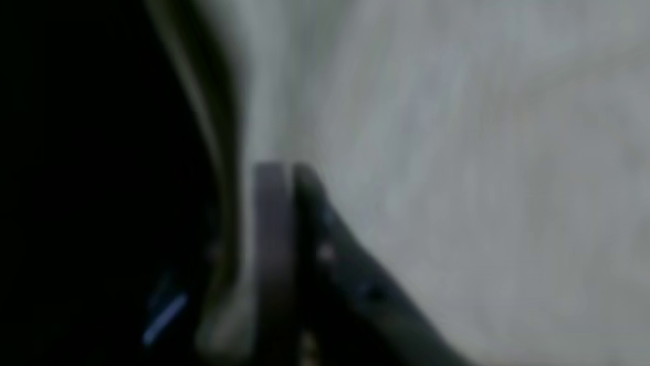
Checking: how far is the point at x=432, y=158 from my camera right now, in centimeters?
17.5 cm.

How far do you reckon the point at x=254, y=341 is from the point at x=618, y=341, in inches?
6.1 in.

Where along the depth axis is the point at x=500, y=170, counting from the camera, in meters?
0.186 m.

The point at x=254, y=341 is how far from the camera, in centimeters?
9.5 cm.

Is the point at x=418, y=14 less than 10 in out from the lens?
Yep.

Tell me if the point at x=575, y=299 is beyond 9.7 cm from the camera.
Yep.

